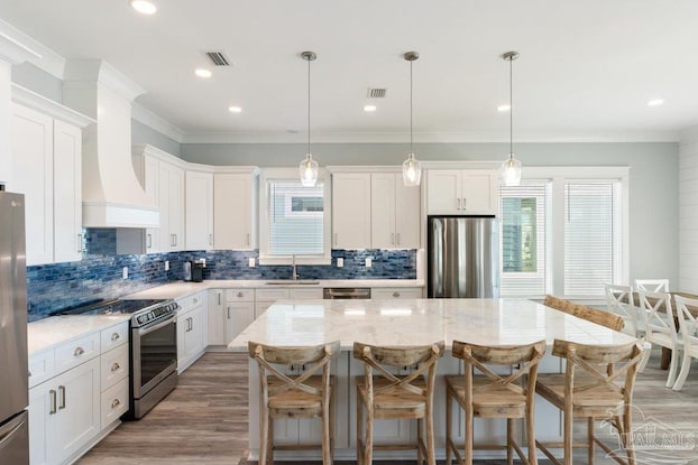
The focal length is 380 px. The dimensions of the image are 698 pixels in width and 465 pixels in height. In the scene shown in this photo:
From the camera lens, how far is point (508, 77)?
3515 millimetres

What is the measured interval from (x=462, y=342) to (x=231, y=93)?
10.7ft

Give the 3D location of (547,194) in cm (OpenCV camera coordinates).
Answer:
(293, -57, 565)

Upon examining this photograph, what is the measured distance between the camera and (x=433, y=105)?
14.3ft

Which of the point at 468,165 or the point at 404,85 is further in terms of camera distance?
the point at 468,165

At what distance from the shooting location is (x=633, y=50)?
118 inches

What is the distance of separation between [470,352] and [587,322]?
137 cm

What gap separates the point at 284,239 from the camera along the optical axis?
18.4ft

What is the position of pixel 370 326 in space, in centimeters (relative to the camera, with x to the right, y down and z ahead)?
(16, 67, 274)

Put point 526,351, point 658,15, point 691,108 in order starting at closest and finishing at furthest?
1. point 526,351
2. point 658,15
3. point 691,108

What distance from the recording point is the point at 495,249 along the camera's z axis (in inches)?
192

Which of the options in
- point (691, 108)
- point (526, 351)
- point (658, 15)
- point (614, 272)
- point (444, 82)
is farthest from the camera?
point (614, 272)

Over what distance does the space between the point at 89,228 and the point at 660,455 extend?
494 cm

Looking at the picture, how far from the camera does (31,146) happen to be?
2598mm

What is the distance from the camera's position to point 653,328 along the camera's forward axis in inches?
164

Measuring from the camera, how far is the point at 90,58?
316cm

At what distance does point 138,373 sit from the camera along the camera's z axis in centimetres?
324

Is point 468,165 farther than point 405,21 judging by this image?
Yes

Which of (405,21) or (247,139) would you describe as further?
(247,139)

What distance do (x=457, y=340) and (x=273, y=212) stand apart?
3799mm

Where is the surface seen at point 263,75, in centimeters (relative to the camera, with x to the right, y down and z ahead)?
(-78, -142, 345)

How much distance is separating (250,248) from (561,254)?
4502mm

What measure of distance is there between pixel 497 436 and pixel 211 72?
3.71 metres
